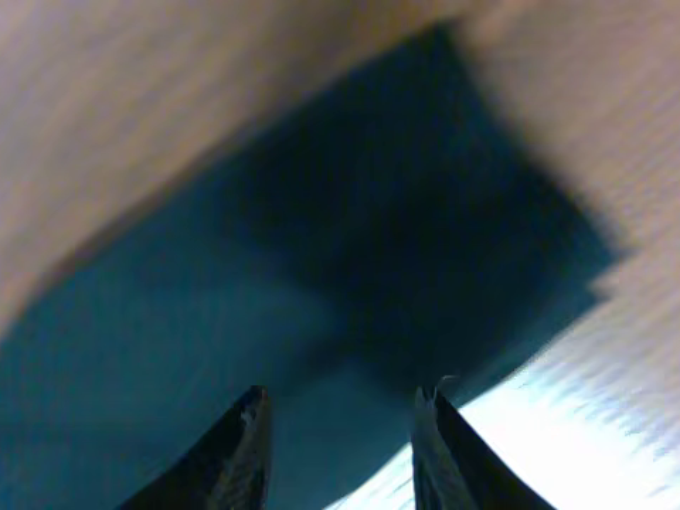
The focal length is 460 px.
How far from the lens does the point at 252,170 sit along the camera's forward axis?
0.450 feet

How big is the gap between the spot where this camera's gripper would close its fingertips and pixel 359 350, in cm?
4.4

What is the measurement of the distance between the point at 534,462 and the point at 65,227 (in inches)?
6.45

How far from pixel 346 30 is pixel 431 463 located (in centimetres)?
11.0

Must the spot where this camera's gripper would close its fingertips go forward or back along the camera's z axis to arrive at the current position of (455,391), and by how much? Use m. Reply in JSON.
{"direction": "forward", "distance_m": 0.039}

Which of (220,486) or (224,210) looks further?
(224,210)

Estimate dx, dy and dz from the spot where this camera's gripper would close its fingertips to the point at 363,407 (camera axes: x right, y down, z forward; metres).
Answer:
(0.007, 0.012, 0.045)

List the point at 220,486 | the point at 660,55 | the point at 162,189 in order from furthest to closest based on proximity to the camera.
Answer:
the point at 162,189
the point at 660,55
the point at 220,486

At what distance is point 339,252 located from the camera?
13.5cm

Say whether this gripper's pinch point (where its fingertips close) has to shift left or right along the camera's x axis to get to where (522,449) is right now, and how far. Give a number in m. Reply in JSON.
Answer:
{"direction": "right", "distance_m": 0.052}

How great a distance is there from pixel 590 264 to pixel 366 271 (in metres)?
0.06

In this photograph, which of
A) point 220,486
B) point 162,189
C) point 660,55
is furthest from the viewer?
point 162,189

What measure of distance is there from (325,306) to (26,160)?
0.363 ft

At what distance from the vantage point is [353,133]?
13.0 centimetres

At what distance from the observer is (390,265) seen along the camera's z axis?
133 mm

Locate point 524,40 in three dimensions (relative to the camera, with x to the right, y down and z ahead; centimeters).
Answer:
(4.8, -5.6, 11.9)

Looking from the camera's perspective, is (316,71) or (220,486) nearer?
(220,486)

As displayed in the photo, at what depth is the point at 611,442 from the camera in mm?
127

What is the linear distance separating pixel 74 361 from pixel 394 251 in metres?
0.12

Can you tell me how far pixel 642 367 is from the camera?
123mm

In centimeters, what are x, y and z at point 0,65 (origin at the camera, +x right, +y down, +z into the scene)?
(-11.1, -6.2, 14.9)

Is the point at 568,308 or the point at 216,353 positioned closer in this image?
the point at 568,308

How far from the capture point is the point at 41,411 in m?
0.16

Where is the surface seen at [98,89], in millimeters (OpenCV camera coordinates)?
(-76, -52, 143)

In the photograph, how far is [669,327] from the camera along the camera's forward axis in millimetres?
121

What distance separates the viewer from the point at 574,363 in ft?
0.41

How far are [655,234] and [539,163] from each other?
35 mm
